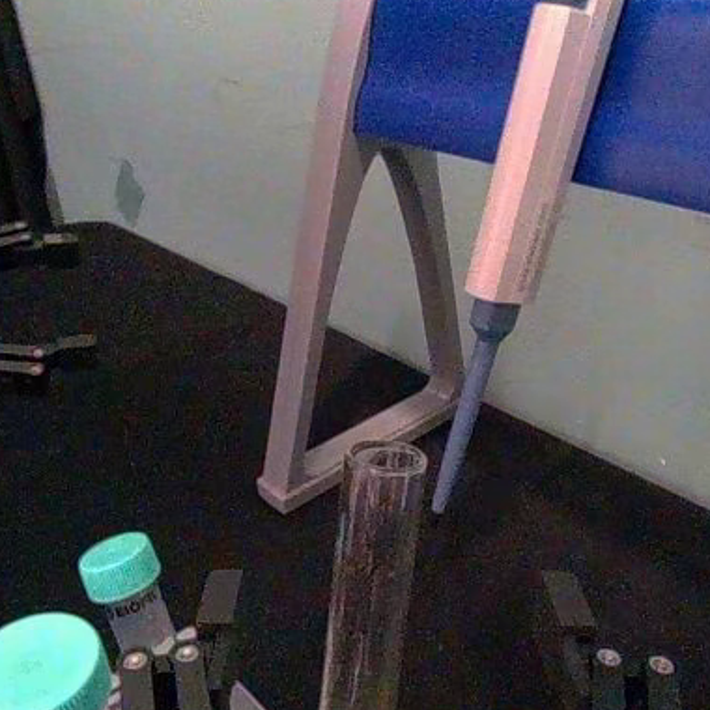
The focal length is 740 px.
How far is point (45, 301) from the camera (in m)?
0.683
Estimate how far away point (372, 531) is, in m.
0.156
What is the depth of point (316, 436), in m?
0.485
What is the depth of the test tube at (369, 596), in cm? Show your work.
Physical size: about 1.7 cm
Edges: (333, 592), (407, 601)
Apparent size = sqrt((407 - 333)^2 + (601 - 592)^2) = 75 px
Depth = focal length * physical size / apparent size = 740 * 1.7 / 75 = 16.8 cm
